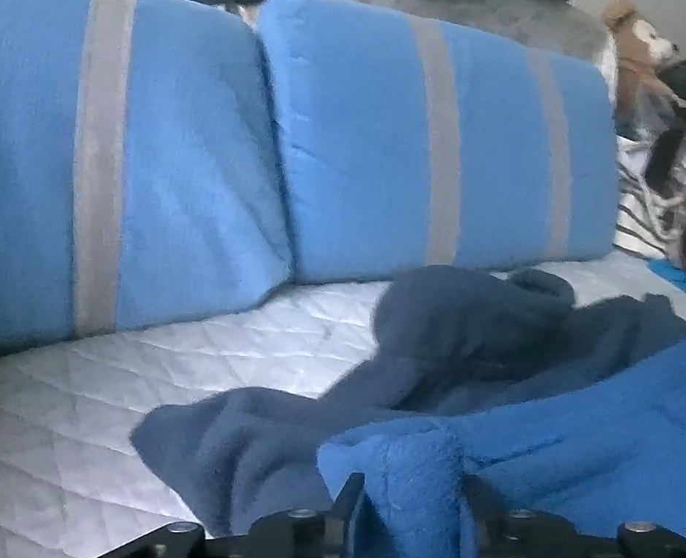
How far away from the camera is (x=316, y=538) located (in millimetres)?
95

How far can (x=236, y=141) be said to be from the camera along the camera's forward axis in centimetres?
48.3

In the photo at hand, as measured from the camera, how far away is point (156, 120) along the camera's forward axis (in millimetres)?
434

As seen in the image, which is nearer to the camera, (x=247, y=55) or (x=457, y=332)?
(x=457, y=332)

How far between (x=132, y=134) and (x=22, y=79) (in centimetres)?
11.0

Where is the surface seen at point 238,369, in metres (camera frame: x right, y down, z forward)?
(-0.081, 0.068, 0.414)

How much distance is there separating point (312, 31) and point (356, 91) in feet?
0.273

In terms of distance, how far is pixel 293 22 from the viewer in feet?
1.759

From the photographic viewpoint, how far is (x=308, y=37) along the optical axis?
538 millimetres

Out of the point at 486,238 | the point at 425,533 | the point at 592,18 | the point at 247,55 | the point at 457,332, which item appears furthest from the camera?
the point at 592,18

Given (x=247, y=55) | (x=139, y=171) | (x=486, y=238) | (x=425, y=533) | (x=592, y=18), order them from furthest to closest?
(x=592, y=18) → (x=486, y=238) → (x=247, y=55) → (x=139, y=171) → (x=425, y=533)

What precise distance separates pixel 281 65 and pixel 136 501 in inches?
17.16

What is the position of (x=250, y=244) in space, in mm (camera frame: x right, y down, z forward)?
(-84, -32, 489)

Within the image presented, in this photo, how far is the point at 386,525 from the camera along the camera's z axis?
11.9 cm

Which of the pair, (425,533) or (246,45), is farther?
(246,45)

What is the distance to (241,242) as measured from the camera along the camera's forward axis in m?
0.483

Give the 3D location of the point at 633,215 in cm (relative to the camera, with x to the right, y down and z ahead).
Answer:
(47.8, -12.2, 81.9)

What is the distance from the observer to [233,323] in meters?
0.481

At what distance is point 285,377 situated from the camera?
40.8cm

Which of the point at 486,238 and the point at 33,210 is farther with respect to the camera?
the point at 486,238

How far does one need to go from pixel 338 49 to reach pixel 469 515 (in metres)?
0.538

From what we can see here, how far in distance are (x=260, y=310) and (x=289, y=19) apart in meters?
0.309
